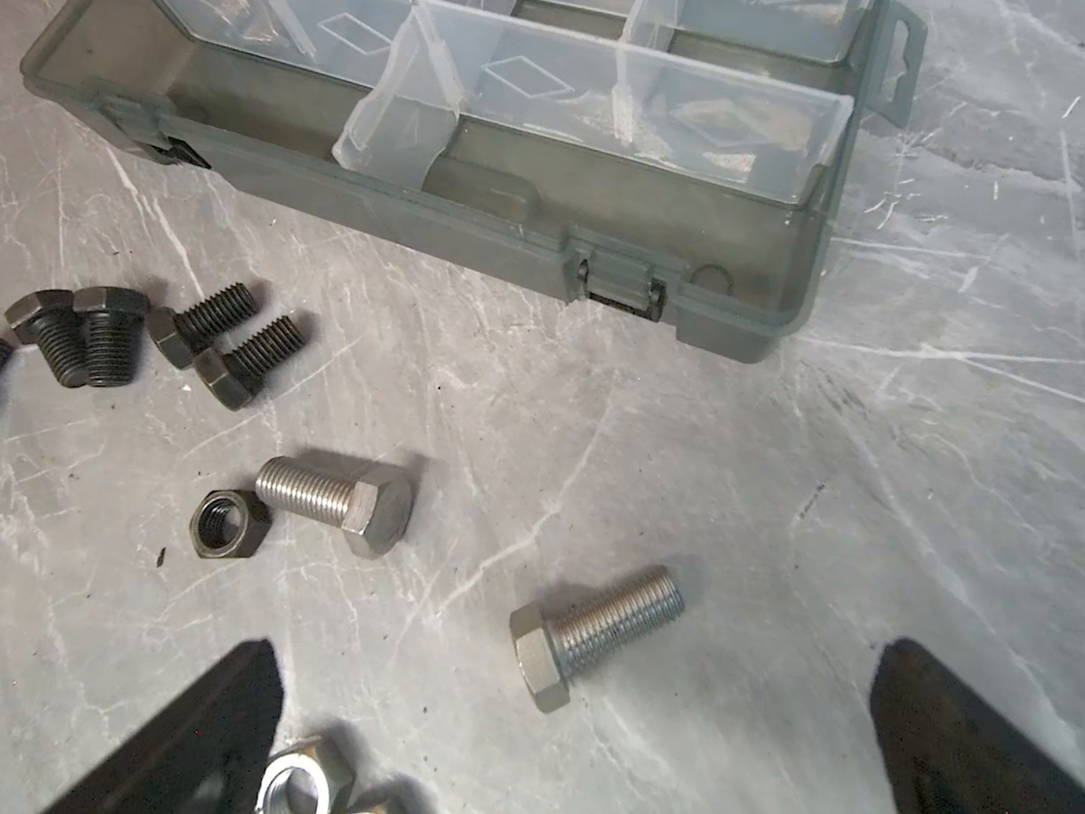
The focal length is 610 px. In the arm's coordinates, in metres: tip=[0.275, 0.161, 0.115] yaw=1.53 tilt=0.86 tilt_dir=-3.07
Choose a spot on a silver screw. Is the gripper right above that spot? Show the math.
Silver screw: pixel (599, 631)
Spot straight below the gripper: (606, 633)
Offset right in the picture ≈ -0.001 m
Offset up in the picture ≈ 0.001 m
Picture right, in the arm's axes = (cos(yaw), sin(yaw)) = (cos(1.53), sin(1.53)) = (0.041, 0.999)
Picture up, in the arm's axes = (-sin(yaw), cos(yaw)) = (-0.999, 0.041)
Move = offset right × picture right + offset up × picture up = -0.001 × (0.041, 0.999) + 0.001 × (-0.999, 0.041) = (-0.001, -0.001) m
New position = tip + move = (0.275, 0.161) + (-0.001, -0.001) = (0.274, 0.160) m
Length of the move = √((-0.001)² + (-0.001)²) = 0.001 m
Lined up (within 0.02 m)? 0.001 < 0.02, so yes
